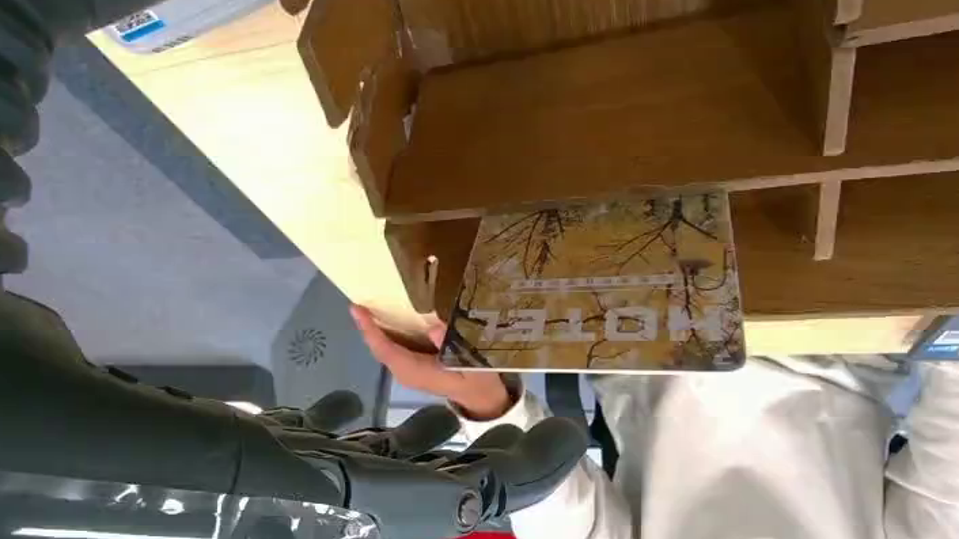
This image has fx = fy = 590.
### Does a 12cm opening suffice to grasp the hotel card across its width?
yes

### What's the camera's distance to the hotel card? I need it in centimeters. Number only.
11.7

